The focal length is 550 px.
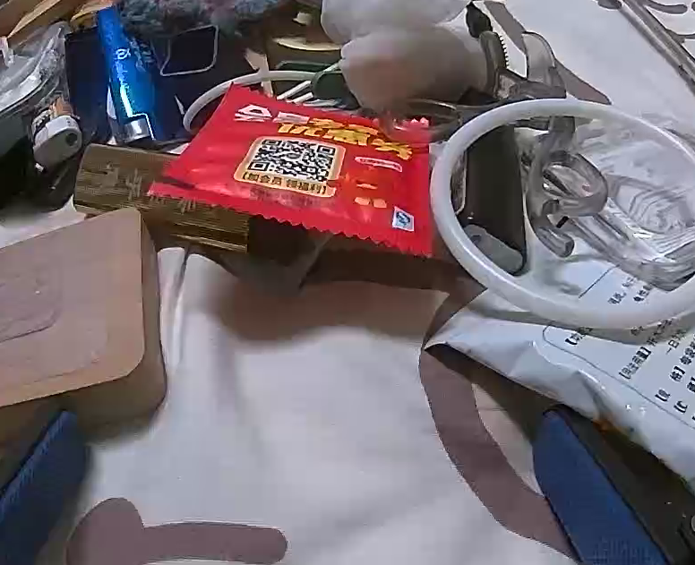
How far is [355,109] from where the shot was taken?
17.1cm

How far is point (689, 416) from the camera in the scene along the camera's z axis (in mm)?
91

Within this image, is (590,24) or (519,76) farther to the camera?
(590,24)

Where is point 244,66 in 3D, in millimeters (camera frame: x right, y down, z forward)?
(-35, -74, 177)

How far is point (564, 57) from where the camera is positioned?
225 millimetres

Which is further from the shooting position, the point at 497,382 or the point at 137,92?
the point at 137,92

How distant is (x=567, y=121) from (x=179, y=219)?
0.392 ft

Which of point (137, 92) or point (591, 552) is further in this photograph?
point (137, 92)

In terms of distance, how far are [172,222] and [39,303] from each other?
42 millimetres

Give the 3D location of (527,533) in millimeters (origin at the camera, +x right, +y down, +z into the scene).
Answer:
(34, 46, 91)

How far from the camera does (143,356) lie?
111 millimetres

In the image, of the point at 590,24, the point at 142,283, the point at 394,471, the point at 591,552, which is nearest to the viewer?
the point at 591,552

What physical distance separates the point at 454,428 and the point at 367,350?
2.8 centimetres

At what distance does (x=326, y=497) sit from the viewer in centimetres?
10.0

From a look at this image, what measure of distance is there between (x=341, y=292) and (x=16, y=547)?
0.09 metres

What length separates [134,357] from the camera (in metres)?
0.11

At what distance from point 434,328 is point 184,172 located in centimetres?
7.0

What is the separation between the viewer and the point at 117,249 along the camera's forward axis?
13.5 centimetres

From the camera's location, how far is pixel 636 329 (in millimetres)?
110

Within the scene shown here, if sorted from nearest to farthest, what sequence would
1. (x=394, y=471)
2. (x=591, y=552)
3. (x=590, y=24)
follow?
(x=591, y=552)
(x=394, y=471)
(x=590, y=24)

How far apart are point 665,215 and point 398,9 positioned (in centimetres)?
9.9

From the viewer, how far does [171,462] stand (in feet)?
0.34

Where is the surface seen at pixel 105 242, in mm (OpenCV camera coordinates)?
(-65, -10, 138)
